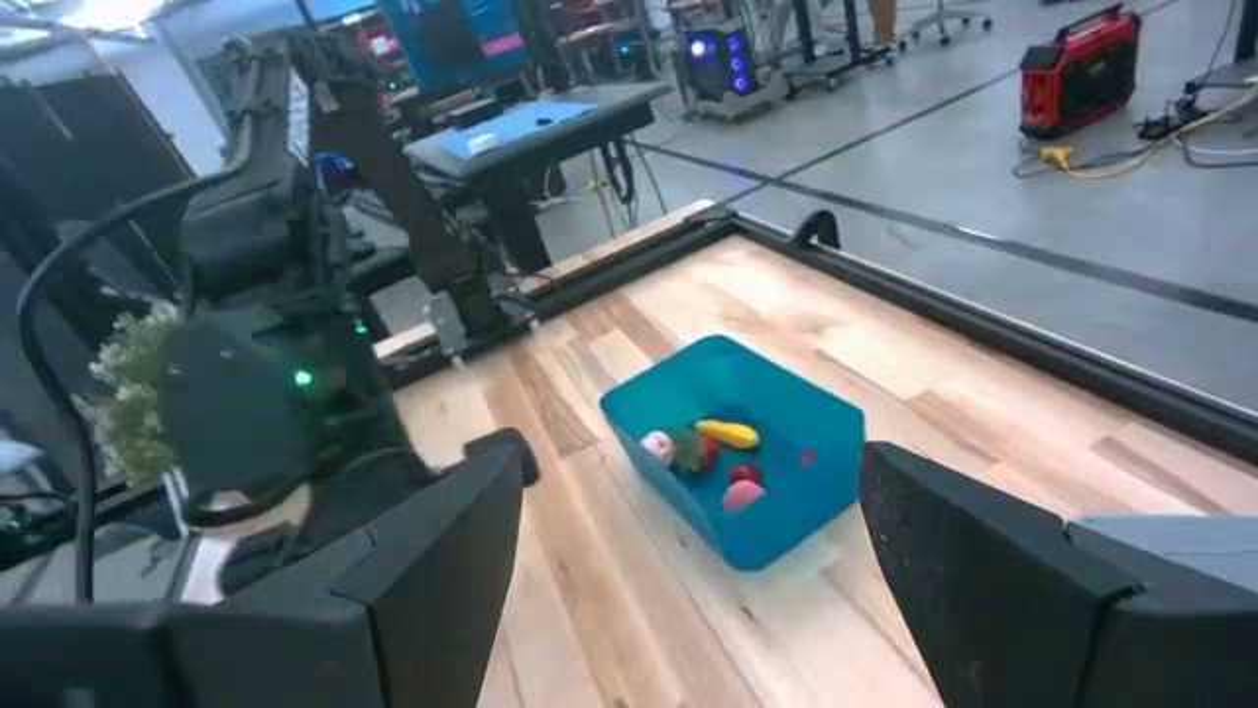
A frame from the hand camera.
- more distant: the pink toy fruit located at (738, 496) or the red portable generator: red portable generator
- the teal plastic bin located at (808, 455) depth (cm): 47.6
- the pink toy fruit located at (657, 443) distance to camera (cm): 51.8
